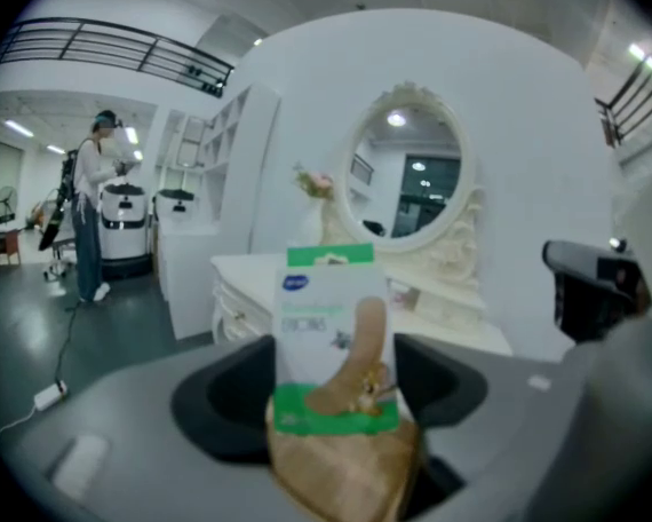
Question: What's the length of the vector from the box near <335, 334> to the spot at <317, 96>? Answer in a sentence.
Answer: distance from the box near <335, 334> to the spot at <317, 96> is roughly 1250 mm

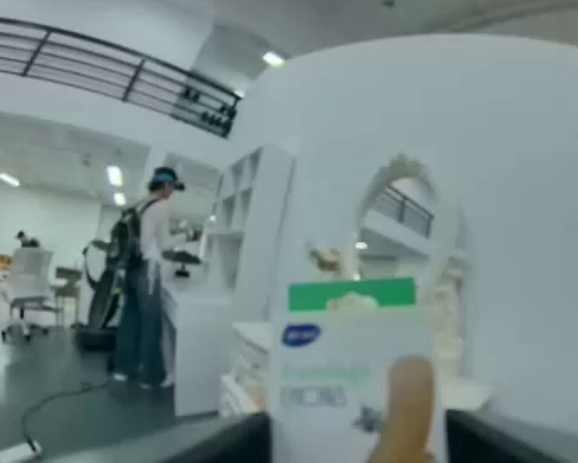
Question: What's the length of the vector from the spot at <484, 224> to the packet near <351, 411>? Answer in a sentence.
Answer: distance from the spot at <484, 224> to the packet near <351, 411> is roughly 910 mm

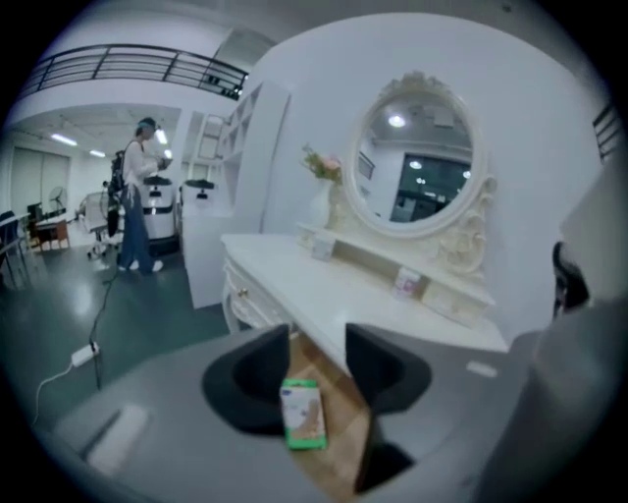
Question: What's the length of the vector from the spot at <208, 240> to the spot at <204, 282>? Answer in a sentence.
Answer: distance from the spot at <208, 240> to the spot at <204, 282> is roughly 343 mm

